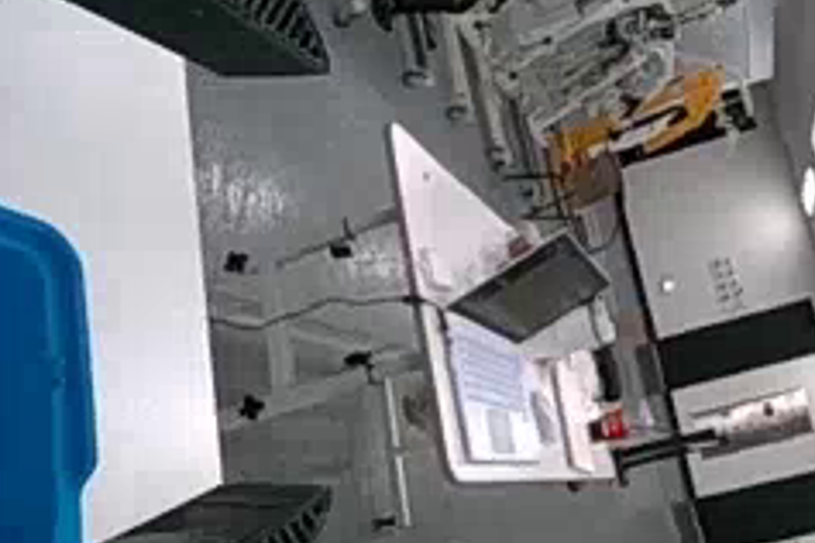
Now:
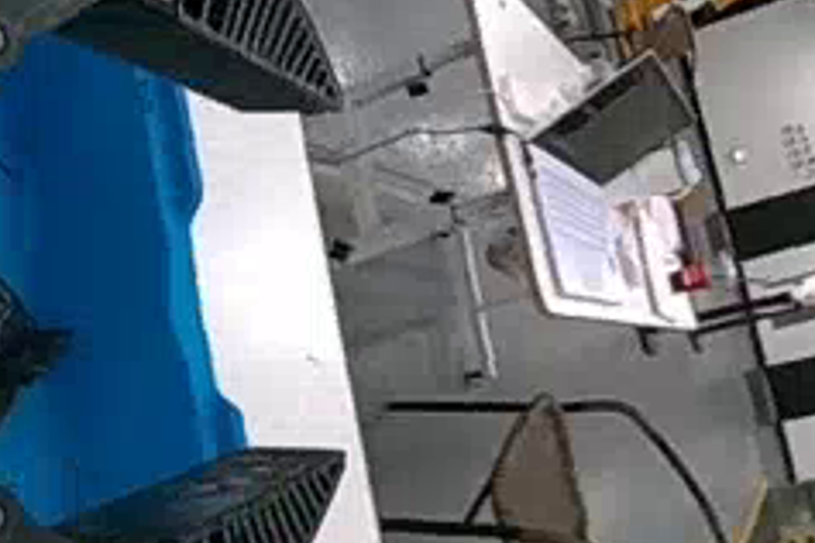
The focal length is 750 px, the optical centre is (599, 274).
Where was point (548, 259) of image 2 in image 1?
[459, 426]
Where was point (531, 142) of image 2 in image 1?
[447, 310]
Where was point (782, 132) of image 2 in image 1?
[709, 265]
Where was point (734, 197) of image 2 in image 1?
[663, 328]
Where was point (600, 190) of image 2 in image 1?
[517, 348]
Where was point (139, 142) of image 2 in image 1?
[40, 420]
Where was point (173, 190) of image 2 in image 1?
[68, 464]
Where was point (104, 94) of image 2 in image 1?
[12, 373]
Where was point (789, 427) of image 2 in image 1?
out of view
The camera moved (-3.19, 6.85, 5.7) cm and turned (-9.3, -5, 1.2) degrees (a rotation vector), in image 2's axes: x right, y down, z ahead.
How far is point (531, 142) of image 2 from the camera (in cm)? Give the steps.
In image 1: (447, 310)
Lens distortion: small
Without the rotation = (447, 310) rotated by (9.3, 5, -1.2) degrees = (513, 191)
Disparity in y = 191 − 142 = 49 px
Pixels from centre = 191 − 274 = -83 px
Depth = (focal length × move down − pixels from centre × move ahead) ÷ disparity = (750 × 6.85 − (-83) × 5.7) ÷ 49 = (5137.5 − (-473.1)) ÷ 49 = 5610.6 ÷ 49 = 114.5 cm
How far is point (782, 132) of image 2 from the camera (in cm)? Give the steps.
In image 1: (709, 265)
Lens distortion: small
Without the rotation = (709, 265) rotated by (9.3, 5, -1.2) degrees = (778, 138)
Disparity in y = 138 − 132 = 6 px, too small to triangulate
Depth by eye ≈ 847.1 cm
